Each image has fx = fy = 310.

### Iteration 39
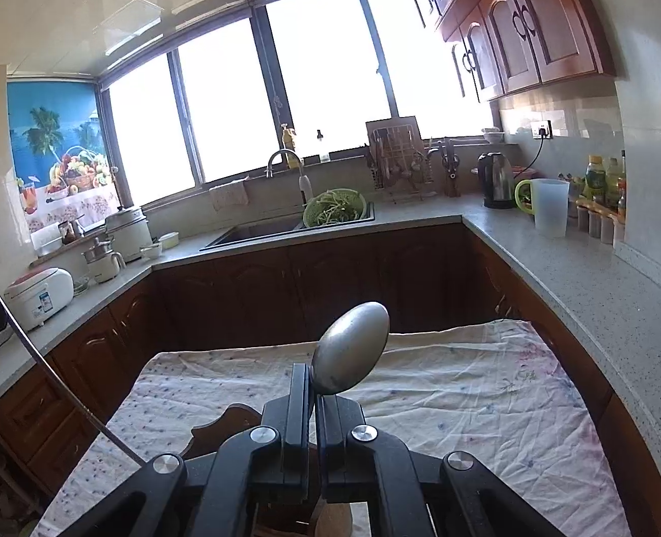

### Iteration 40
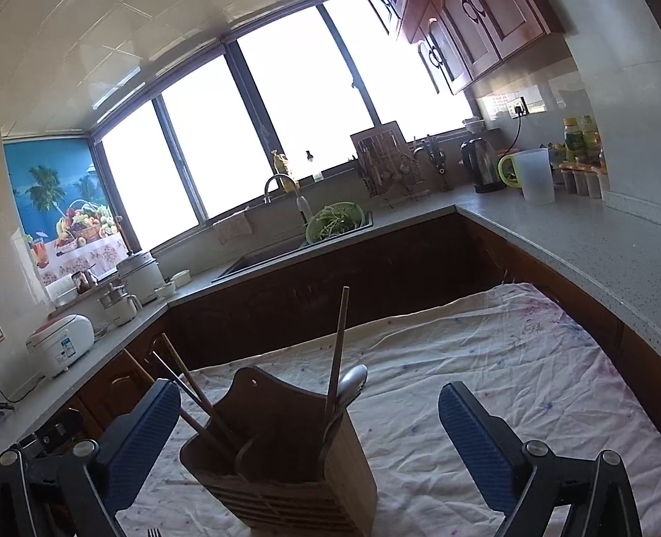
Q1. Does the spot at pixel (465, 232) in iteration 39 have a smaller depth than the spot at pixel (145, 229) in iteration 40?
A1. yes

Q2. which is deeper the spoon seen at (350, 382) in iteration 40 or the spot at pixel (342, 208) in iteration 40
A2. the spot at pixel (342, 208) in iteration 40

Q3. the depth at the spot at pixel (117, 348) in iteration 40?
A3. 0.961 m

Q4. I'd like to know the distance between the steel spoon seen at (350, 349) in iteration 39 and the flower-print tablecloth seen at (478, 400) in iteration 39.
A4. 0.356 m

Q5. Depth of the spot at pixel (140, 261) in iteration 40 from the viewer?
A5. 1.430 m

